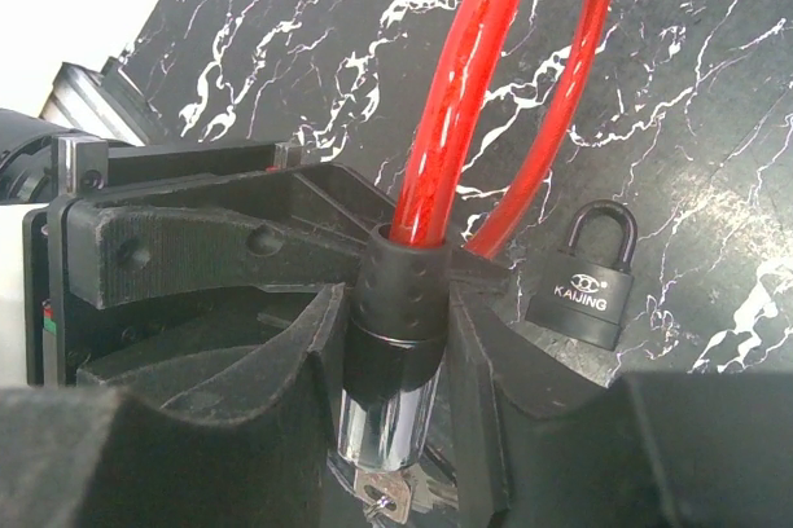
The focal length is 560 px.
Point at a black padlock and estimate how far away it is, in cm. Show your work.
Location: (578, 302)
Edge pixels: (569, 335), (613, 202)
Apparent size = sqrt((613 - 569)^2 + (335 - 202)^2) = 140 px
Physical size: about 8.8 cm
Depth = focal length * physical size / apparent size = 560 * 8.8 / 140 = 35.2 cm
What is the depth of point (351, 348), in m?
0.134
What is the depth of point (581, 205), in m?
0.370
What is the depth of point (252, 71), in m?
0.500
